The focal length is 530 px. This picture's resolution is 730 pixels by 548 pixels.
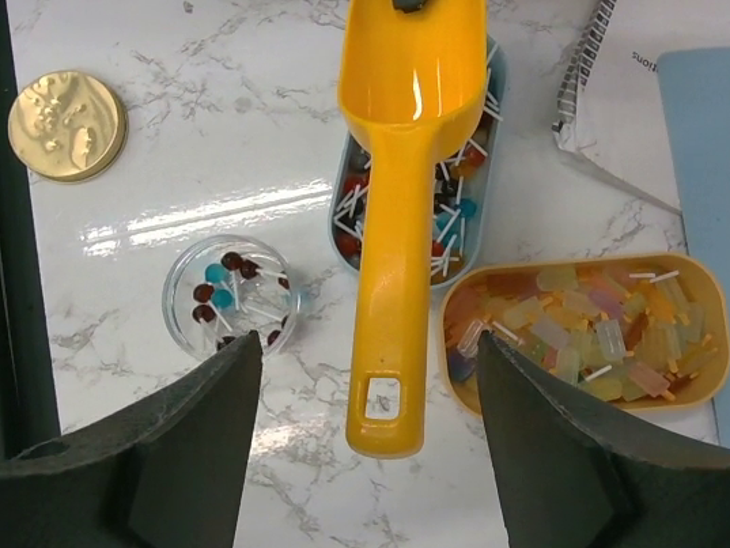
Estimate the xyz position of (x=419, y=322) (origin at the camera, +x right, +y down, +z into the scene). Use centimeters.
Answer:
(1.7, 1.5, 16.3)

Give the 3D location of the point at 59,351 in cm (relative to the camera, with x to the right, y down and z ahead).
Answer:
(-22.0, 5.6, 38.4)

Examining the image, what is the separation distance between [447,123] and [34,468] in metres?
0.16

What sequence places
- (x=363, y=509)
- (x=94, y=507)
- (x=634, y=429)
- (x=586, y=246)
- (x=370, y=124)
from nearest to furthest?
1. (x=94, y=507)
2. (x=634, y=429)
3. (x=370, y=124)
4. (x=363, y=509)
5. (x=586, y=246)

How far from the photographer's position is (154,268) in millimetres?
392

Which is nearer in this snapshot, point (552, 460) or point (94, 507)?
point (94, 507)

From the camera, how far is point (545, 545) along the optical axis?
0.09 m

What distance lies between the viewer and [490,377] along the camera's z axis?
13.4 centimetres

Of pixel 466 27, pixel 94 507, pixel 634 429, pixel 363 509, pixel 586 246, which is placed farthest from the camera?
pixel 586 246

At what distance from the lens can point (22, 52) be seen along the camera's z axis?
41.6cm

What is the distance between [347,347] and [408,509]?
0.394ft

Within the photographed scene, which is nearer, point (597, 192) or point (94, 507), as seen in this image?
point (94, 507)

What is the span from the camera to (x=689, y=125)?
0.39m

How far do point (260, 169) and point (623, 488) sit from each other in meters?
0.37

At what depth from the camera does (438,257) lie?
0.38m

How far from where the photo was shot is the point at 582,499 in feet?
0.25

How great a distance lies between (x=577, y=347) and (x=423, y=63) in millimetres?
228

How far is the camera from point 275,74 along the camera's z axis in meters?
0.41

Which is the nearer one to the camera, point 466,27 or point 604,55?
point 466,27

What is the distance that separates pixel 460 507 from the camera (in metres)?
0.37

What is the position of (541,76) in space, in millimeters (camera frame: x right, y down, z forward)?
(137, -153, 409)

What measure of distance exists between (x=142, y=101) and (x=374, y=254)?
320 mm

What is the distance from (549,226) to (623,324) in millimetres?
87
